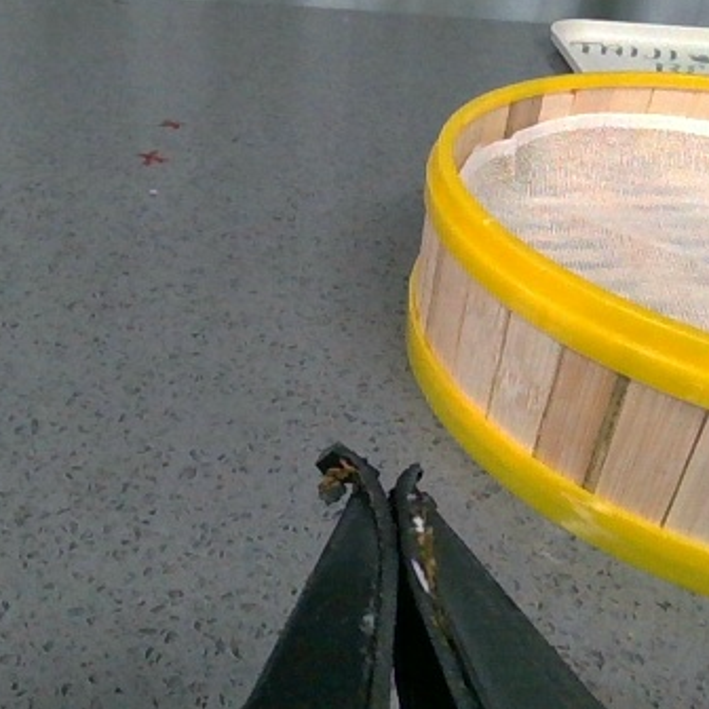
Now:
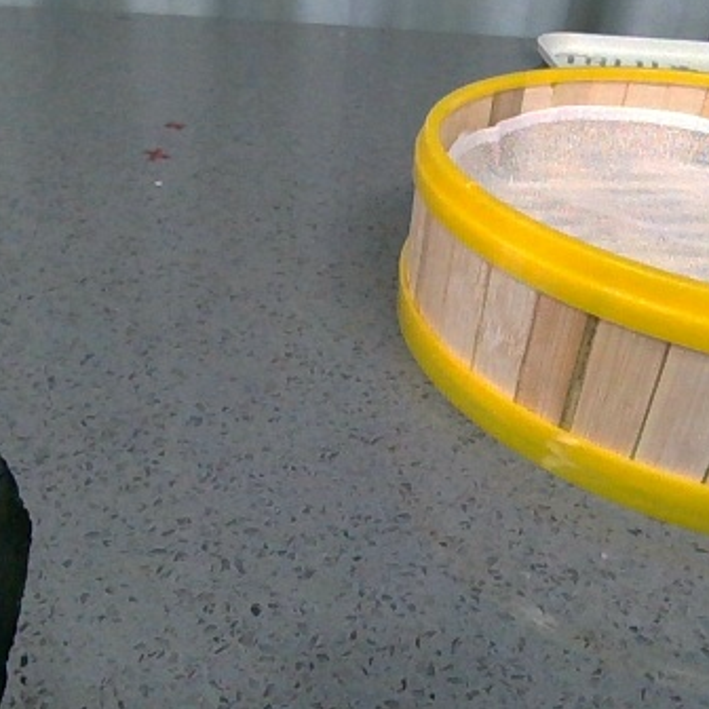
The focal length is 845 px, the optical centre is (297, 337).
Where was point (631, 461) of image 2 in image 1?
[662, 528]
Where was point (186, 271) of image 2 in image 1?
[181, 293]
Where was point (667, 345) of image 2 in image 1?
[706, 412]
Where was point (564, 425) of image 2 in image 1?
[588, 485]
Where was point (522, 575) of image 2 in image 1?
hidden
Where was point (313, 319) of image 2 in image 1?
[316, 350]
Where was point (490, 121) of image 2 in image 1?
[506, 132]
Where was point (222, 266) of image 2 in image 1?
[220, 288]
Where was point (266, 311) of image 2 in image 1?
[266, 340]
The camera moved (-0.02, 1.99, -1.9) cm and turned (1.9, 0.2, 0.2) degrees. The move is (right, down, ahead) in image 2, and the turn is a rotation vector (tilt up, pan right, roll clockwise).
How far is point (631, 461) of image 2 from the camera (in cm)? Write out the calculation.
In image 1: (662, 528)
Lens distortion: small
Corrected for the turn = (662, 528) rotated by (-1.9, -0.2, -0.2) degrees = (662, 556)
Parallax in y = 556 - 461 = 95 px
Pixels from centre = 556 - 337 = 219 px
Depth = (focal length * move down - pixels from centre * move ahead) / parallax = (845 * 1.99 - 219 * (-1.9)) / 95 = (1681.55 - (-416.1)) / 95 = 2097.65 / 95 = 22.1 cm
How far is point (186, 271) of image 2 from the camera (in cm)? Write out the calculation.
In image 1: (181, 293)
Lens distortion: small
Corrected for the turn = (181, 293) rotated by (-1.9, -0.2, -0.2) degrees = (178, 321)
Parallax in y = 321 - 271 = 50 px
Pixels from centre = 321 - 337 = -16 px
Depth = (focal length * move down - pixels from centre * move ahead) / parallax = (845 * 1.99 - (-16) * (-1.9)) / 50 = (1681.55 - 30.4) / 50 = 1651.15 / 50 = 33.0 cm
